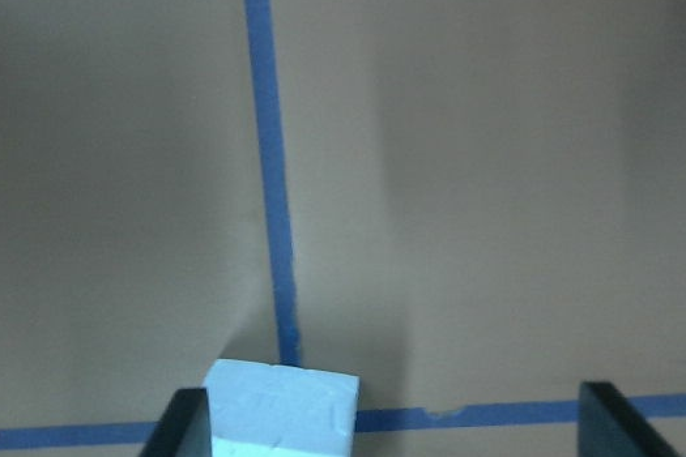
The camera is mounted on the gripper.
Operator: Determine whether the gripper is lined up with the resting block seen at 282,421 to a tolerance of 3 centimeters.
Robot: no
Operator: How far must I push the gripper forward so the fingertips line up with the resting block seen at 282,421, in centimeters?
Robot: about 5.1 centimeters
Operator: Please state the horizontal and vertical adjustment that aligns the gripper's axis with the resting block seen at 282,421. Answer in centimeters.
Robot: left 3.4 centimeters and down 3.2 centimeters
